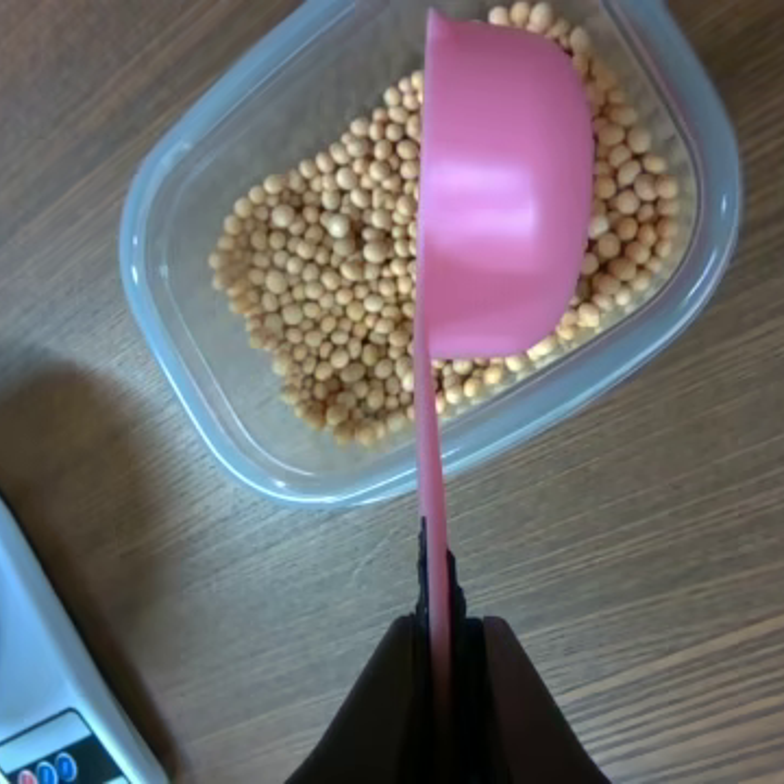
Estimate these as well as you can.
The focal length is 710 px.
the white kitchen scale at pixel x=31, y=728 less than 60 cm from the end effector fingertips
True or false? true
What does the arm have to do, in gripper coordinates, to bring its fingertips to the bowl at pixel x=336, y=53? 3.1 cm left / 7.5 cm up / 13.4 cm forward
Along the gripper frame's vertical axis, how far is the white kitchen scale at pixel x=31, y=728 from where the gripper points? 19.8 cm down
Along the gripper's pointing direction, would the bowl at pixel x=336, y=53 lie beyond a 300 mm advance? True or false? false
